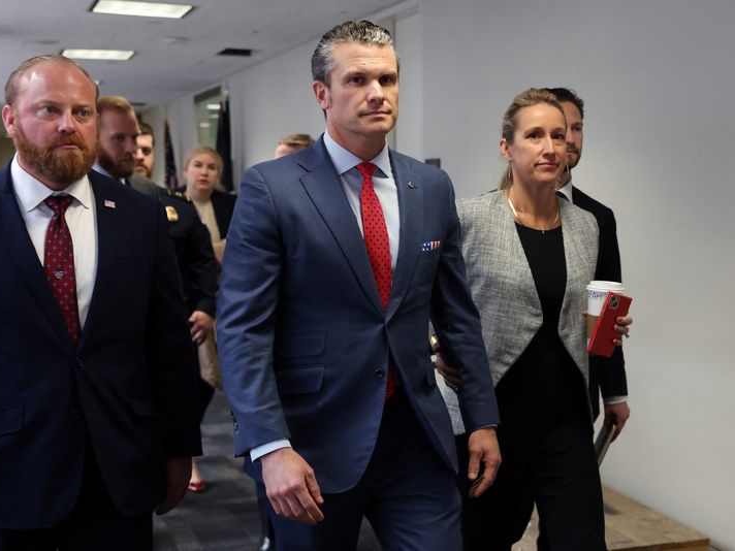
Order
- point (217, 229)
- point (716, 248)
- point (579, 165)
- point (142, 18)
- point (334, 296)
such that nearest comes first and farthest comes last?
point (334, 296) → point (716, 248) → point (579, 165) → point (217, 229) → point (142, 18)

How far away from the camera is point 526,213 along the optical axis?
2413 millimetres

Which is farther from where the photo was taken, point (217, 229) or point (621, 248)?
point (217, 229)

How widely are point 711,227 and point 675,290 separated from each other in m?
0.35

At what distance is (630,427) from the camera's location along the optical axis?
4.06 meters

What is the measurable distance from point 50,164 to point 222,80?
33.3ft

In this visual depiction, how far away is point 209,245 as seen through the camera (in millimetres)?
3803

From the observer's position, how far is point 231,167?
11.1 metres

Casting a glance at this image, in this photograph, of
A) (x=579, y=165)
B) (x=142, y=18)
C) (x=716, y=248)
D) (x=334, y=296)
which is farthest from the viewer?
(x=142, y=18)

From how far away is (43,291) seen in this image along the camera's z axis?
1775 millimetres

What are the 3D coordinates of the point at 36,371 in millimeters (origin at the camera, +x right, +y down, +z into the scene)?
(-698, 204, 1777)

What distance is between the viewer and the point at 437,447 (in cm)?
189

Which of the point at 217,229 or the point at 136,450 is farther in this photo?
the point at 217,229

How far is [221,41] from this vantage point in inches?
344

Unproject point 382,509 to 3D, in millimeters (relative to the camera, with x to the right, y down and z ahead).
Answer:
(34, 534, 1926)

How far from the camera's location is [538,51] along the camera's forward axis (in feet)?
15.4

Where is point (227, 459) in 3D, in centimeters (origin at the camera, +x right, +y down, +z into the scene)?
(-82, 107, 491)

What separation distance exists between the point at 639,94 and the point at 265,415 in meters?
2.89

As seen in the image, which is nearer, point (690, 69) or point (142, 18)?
point (690, 69)

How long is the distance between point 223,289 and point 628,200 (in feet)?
8.88

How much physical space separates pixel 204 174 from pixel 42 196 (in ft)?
11.1

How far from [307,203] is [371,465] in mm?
592

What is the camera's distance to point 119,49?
367 inches
